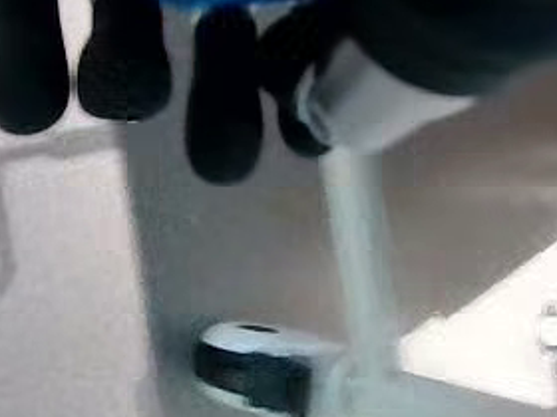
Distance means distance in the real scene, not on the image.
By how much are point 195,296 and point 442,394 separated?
21.6 centimetres

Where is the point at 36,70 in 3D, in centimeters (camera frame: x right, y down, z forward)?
(-4.7, -2.7, 11.4)

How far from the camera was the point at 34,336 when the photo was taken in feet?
1.498

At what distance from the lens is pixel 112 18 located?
4.98 inches

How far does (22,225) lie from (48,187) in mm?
36

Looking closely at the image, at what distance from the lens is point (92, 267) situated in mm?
490

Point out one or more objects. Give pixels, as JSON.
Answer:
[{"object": "caster wheel", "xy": [253, 368]}]

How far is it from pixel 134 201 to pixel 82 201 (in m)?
0.047

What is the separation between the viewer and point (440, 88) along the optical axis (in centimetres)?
8.7

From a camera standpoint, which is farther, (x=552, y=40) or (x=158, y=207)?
(x=158, y=207)

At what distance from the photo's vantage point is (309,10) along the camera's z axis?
10.0cm

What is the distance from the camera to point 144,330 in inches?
20.42

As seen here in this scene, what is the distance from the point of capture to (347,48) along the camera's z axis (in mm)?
90

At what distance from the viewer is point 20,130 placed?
118 millimetres

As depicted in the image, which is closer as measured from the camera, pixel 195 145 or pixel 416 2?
pixel 416 2

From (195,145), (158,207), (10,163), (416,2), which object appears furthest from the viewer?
(158,207)

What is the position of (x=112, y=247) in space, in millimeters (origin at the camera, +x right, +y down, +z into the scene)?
(-139, 32, 503)

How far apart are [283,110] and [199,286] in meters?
0.453
